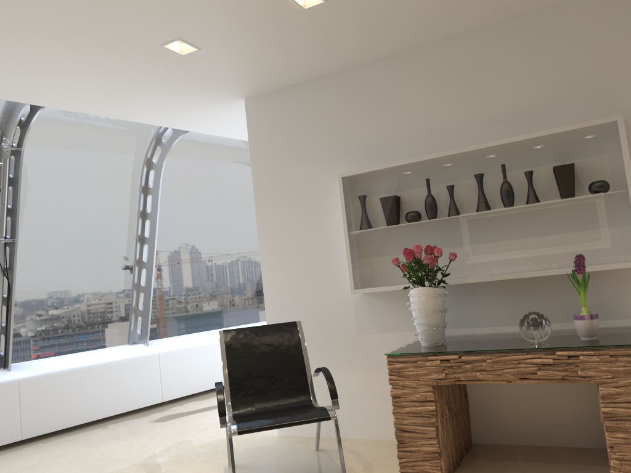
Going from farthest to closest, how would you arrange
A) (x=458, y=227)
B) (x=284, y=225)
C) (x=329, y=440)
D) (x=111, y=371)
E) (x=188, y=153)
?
(x=188, y=153), (x=111, y=371), (x=284, y=225), (x=329, y=440), (x=458, y=227)

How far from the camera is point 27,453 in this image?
4870mm

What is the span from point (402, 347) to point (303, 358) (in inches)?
32.0

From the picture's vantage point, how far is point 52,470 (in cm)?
425

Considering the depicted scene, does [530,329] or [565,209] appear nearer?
[530,329]

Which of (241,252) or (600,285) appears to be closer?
(600,285)

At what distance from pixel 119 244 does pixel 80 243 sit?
472 mm

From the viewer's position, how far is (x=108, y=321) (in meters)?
6.44

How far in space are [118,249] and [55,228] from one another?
0.78 metres

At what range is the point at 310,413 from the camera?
333cm

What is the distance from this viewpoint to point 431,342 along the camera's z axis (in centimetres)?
342

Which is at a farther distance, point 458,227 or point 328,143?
point 328,143

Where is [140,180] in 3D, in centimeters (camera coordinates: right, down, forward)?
(-207, -67, 648)

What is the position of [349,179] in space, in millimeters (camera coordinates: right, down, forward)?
(258, -431, 4130)

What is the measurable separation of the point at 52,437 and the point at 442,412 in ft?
13.4

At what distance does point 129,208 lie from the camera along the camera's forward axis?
21.1 feet

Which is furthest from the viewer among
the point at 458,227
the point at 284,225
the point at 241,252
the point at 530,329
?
the point at 241,252

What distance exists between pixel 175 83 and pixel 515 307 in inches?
119

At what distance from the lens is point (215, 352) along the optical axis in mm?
7004

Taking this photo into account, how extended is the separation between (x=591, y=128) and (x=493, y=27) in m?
1.03

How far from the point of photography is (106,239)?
6.27 metres

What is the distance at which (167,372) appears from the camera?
21.1 ft

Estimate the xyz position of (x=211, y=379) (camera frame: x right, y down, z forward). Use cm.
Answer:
(-132, 180, 689)
